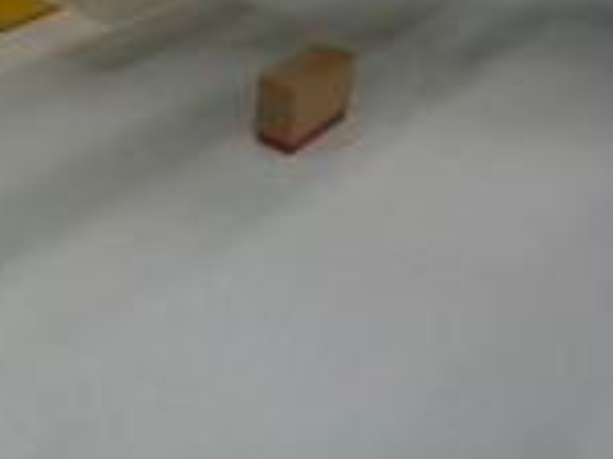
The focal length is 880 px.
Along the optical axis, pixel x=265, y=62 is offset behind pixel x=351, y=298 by eleven centimetres.
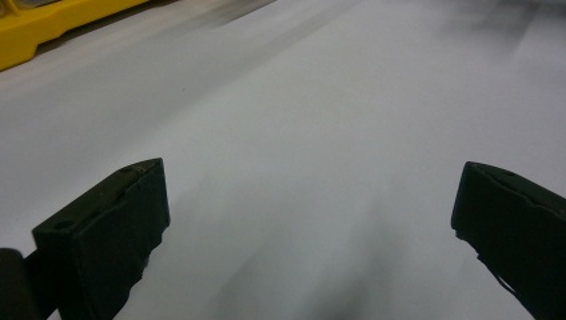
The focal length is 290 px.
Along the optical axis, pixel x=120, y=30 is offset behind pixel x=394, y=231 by ten centimetres.
